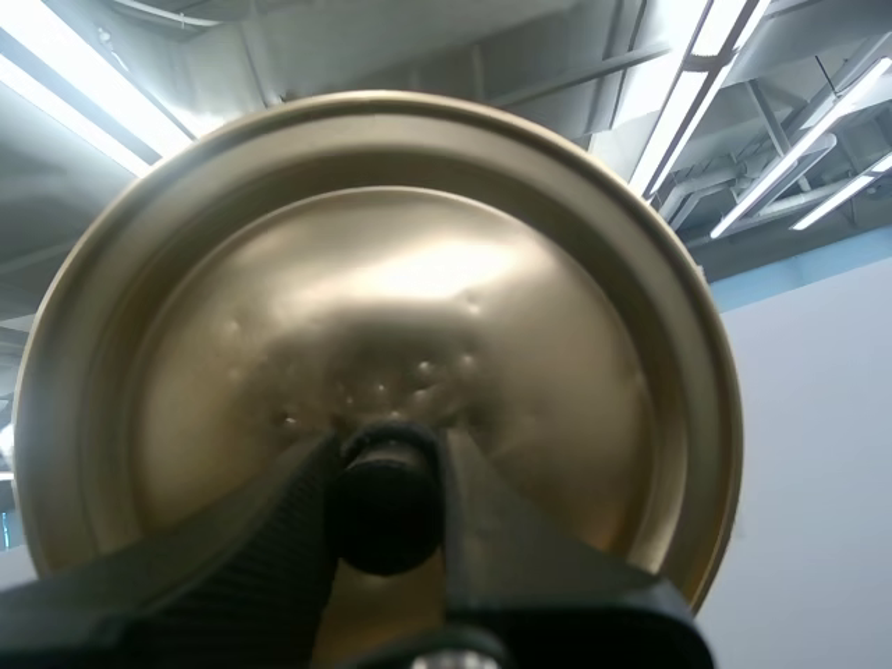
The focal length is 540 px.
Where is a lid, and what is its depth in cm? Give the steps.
Location: (354, 258)
Endpoints: (37, 323), (729, 357)
Apparent span = sqrt((729 - 37)**2 + (357 - 323)**2) = 693 px
Real span ~ 17.3 cm
Distance = focal length * real span / apparent span = 540 * 17.3 / 693 = 13.5 cm
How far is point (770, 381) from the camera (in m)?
0.473
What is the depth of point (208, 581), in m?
0.067
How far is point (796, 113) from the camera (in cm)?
345.5
